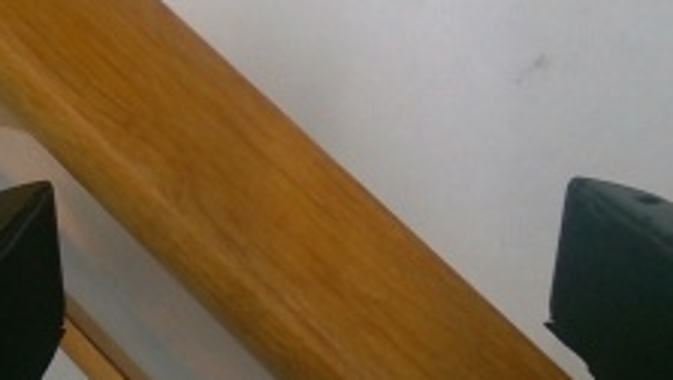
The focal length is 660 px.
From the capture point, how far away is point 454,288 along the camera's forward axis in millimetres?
77

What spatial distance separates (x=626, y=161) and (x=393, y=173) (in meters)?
0.07

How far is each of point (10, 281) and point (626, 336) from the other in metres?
0.07

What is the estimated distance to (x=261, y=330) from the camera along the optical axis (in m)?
0.07

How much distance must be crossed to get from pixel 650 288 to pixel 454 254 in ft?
0.35

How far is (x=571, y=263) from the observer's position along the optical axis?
9.8 centimetres

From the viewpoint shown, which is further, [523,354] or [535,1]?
[535,1]

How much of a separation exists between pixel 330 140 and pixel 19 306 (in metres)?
0.12

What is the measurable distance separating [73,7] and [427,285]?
0.05m

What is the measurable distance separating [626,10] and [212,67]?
0.522 feet

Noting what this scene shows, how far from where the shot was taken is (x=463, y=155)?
0.19 meters

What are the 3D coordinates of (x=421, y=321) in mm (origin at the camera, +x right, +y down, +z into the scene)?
(9, 14, 74)

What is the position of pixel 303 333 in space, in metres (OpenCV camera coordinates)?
(-0.004, 0.015, 0.071)

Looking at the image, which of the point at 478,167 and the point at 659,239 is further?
the point at 478,167

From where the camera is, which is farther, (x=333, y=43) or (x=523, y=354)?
(x=333, y=43)

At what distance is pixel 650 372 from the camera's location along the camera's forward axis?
8.3cm

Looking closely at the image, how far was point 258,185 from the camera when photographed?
2.97 inches

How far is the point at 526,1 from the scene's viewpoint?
0.648 feet

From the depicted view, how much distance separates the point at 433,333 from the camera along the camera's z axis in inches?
2.91

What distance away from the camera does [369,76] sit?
0.628 feet

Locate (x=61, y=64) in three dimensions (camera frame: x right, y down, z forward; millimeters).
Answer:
(-33, -15, 75)
